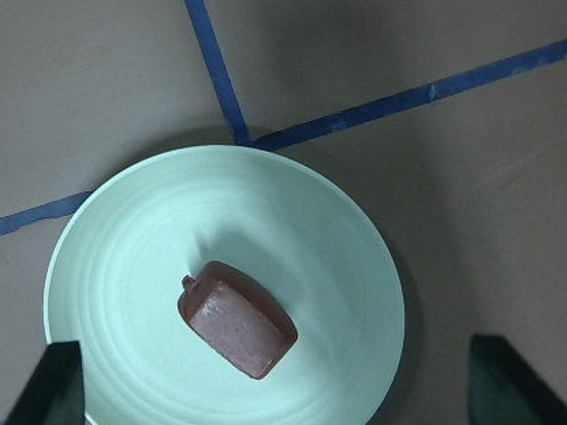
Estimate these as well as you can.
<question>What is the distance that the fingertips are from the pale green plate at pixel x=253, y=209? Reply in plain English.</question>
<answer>Distance from the claw tips to the pale green plate at pixel x=253, y=209 is estimated at 19.8cm.</answer>
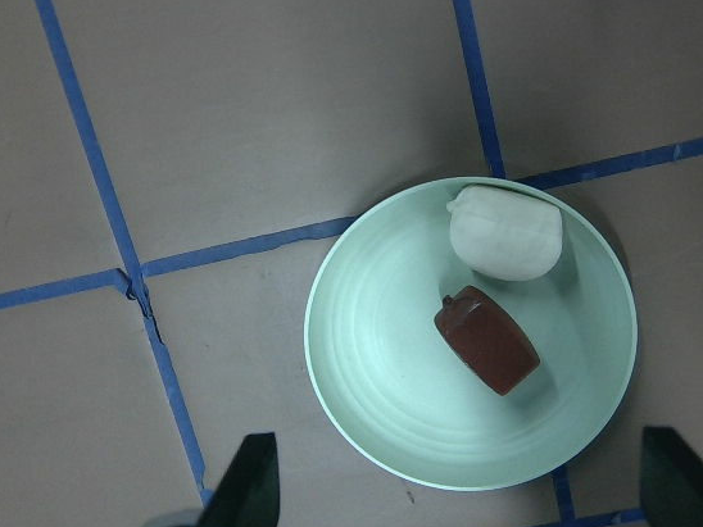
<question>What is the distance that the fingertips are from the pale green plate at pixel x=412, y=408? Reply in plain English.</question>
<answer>Distance from the claw tips to the pale green plate at pixel x=412, y=408 is estimated at 23.6cm.</answer>
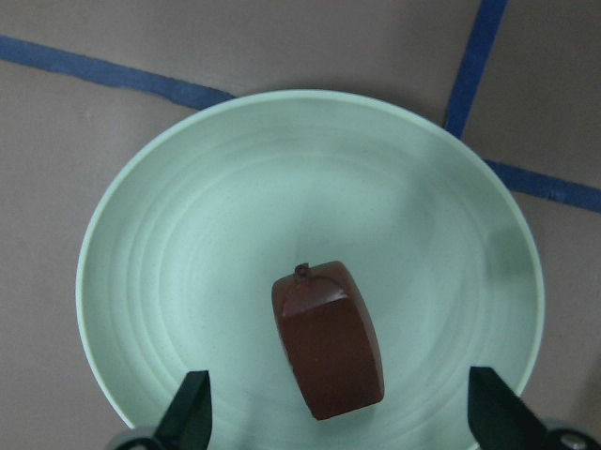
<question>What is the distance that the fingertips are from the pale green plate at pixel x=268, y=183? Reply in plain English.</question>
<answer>Distance from the claw tips to the pale green plate at pixel x=268, y=183 is estimated at 8.5cm.</answer>
